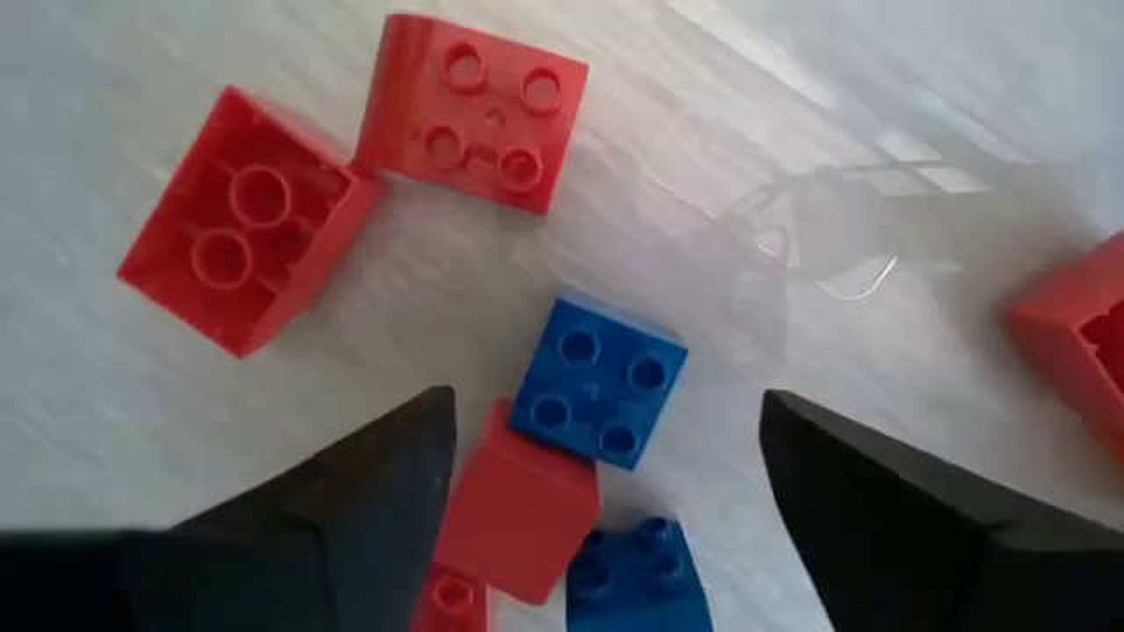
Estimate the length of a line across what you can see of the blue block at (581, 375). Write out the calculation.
True size ≈ 3.1 cm
Endpoints: (534, 355), (661, 410)
Size in pixels = √((661 - 534)² + (410 - 355)²) = 138 px
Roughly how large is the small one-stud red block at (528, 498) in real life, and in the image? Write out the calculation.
True size ≈ 3.4 cm
Endpoints: (487, 583), (552, 449)
Size in pixels = √((552 - 487)² + (583 - 449)²) = 149 px
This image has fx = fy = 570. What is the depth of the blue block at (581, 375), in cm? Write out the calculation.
Distance = focal length · true size / size in pixels = 570 · 3.1 / 138 = 12.8 cm
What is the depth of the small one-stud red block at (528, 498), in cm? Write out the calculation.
Distance = focal length · true size / size in pixels = 570 · 3.4 / 149 = 13.0 cm
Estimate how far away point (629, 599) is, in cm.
13.0
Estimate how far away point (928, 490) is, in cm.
6.7
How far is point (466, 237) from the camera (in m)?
0.144
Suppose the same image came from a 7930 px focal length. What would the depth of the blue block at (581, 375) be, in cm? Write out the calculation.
Distance = focal length · true size / size in pixels = 7930 · 3.1 / 138 = 178.1 cm
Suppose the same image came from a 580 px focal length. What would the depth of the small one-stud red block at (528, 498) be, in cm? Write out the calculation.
Distance = focal length · true size / size in pixels = 580 · 3.4 / 149 = 13.2 cm
